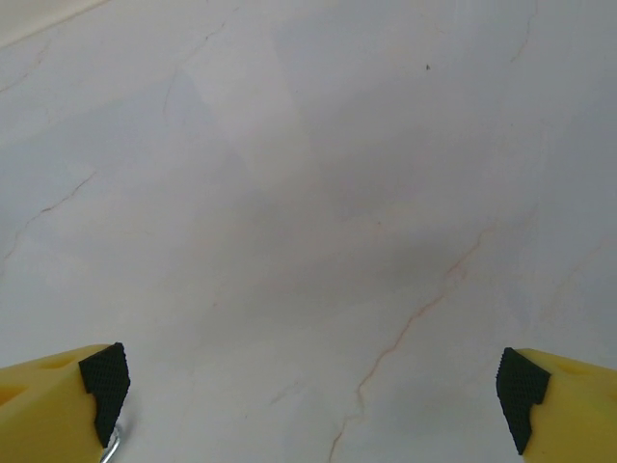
- distance from camera to the surface at <127, 256>: 24.6 cm
- farther from lens, the surface at <499, 159> or the surface at <228, 156>: the surface at <228, 156>
- depth of the surface at <251, 436>: 18.5 cm
- closer: the surface at <305, 320> or the surface at <55, 322>: the surface at <305, 320>
- the surface at <114, 279> camera range: 24.1 cm
- distance between the surface at <127, 256> and the surface at <499, 159>: 23.6 cm
